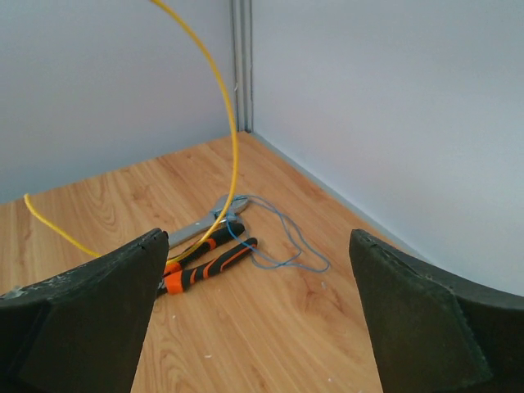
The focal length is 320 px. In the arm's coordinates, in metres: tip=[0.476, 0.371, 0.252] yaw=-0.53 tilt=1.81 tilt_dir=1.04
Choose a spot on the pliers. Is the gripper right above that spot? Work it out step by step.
Pliers: at (177, 278)
Going straight down, the gripper lands: below the image
Offset right in the image ≈ -0.093 m
Offset up in the image ≈ 0.145 m
Image right, in the arm's axes = (cos(yaw), sin(yaw)) = (cos(-0.53), sin(-0.53)) = (0.863, -0.506)
Image up, in the arm's axes = (-sin(yaw), cos(yaw)) = (0.506, 0.863)
Move = offset right × image right + offset up × image up = -0.093 × (0.863, -0.506) + 0.145 × (0.506, 0.863) = (-0.007, 0.172) m
New position = tip + move = (0.476, 0.371) + (-0.007, 0.172) = (0.469, 0.543) m
Distance to move = √((-0.007)² + 0.172²) = 0.172 m
Lined up (within 0.02 m)? 0.172 ≥ 0.02, so no
